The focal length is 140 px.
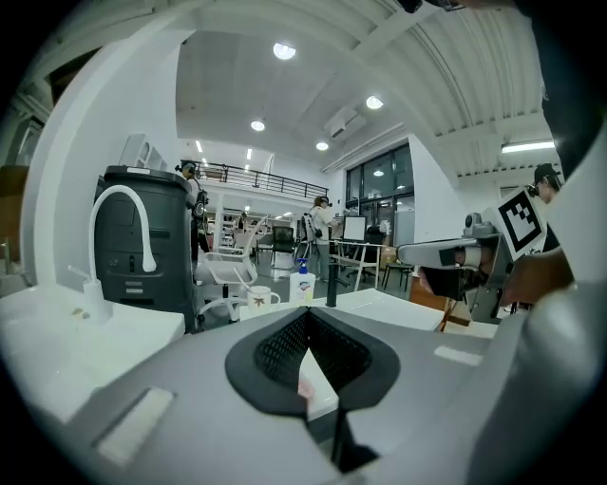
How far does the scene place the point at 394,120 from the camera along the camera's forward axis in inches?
123.11

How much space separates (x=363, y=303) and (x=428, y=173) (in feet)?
14.75

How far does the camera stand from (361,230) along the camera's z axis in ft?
7.23

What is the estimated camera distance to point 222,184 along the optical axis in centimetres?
470.8

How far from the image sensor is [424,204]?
3.15m

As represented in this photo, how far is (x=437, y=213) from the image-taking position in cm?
284.7

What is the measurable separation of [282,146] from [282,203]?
8.080 ft

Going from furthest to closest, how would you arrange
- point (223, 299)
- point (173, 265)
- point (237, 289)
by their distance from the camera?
point (237, 289), point (223, 299), point (173, 265)

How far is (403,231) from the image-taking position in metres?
4.13

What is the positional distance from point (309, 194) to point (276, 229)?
388.0 centimetres

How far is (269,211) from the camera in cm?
574.7

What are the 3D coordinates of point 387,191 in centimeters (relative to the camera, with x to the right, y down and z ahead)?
(299.1, -184.6, 454.1)

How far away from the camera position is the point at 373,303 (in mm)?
575

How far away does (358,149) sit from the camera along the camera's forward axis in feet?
15.15

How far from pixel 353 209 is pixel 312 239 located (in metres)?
4.34

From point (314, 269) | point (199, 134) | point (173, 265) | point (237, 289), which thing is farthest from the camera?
point (199, 134)

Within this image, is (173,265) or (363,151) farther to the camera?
(363,151)

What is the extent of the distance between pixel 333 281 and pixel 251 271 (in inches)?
28.49

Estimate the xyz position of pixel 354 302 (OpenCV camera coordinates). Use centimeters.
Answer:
(22.5, 26.5, 58.5)

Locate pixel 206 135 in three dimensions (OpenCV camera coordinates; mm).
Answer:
(-3724, -4096, 4118)

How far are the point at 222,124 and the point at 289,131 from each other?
2461mm

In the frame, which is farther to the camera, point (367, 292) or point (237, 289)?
point (237, 289)
